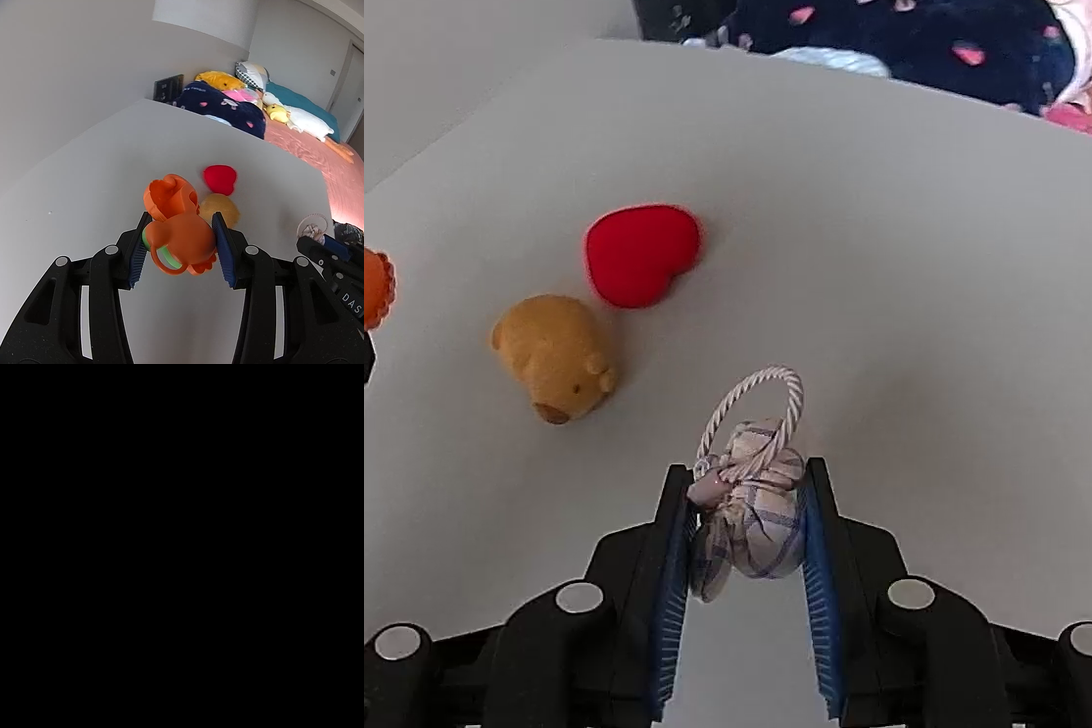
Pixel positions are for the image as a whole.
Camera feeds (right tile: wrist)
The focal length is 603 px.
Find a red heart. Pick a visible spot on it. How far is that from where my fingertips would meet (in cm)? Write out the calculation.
Where the fingertips would meet: pixel (754, 498), depth ≈ 12.9 cm
Red heart: pixel (641, 253), depth ≈ 22.1 cm
Ahead = object depth − fingertip depth = 22.1 − 12.9 = 9.2 cm
Right of the fingertips ≈ -4.2 cm
Down from the fingertips ≈ -6.6 cm
Distance = √(ahead² + right² + down²) = √(9.2² + (-4.2)² + (-6.6)²) = 12.1 cm
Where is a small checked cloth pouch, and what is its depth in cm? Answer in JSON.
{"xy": [757, 513], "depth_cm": 11.2}
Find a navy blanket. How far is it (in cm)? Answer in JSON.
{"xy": [892, 25], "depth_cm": 39.9}
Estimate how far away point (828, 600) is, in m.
0.08
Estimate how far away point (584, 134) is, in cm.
33.6
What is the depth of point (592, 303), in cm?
23.5
